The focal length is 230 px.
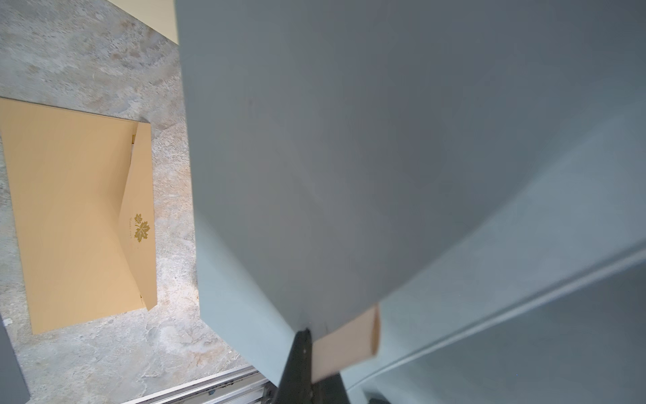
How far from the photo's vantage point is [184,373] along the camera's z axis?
1.167 feet

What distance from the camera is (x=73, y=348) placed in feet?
0.85

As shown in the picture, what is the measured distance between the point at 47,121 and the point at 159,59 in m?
0.12

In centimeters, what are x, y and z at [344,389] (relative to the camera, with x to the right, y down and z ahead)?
(0.9, 4.6, 6.2)

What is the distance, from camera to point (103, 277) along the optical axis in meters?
0.26

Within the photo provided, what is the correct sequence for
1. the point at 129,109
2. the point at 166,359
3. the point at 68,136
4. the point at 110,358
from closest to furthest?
the point at 68,136
the point at 129,109
the point at 110,358
the point at 166,359

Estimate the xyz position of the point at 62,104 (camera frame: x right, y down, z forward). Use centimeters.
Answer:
(-24.1, -9.8, 21.6)

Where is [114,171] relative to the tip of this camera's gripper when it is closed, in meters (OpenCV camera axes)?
(-0.221, -0.094, 0.155)

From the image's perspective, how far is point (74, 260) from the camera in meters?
0.24

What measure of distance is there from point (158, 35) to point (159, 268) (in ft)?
0.86

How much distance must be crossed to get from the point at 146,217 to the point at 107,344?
0.515 feet

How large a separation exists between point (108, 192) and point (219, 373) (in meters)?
0.33

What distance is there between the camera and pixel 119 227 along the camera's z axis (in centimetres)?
26.4

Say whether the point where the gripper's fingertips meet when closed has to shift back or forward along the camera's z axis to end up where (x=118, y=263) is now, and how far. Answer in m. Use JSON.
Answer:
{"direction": "forward", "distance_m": 0.175}

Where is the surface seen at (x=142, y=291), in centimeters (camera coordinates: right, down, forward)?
(-22.2, 9.5, 29.3)

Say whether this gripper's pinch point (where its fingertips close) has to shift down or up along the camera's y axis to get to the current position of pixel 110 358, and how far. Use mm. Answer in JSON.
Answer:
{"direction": "down", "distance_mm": 123}

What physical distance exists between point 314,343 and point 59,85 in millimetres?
315

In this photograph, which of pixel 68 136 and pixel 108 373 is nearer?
pixel 68 136

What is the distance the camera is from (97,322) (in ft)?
0.88

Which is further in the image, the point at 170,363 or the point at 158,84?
the point at 170,363

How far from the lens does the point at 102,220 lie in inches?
9.94

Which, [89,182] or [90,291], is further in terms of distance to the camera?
[90,291]

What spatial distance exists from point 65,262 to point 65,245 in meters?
0.02

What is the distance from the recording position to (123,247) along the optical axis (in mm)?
270

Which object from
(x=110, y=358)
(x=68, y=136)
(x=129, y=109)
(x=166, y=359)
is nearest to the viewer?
(x=68, y=136)

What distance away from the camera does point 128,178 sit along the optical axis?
0.26 metres

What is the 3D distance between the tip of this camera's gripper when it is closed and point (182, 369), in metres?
0.37
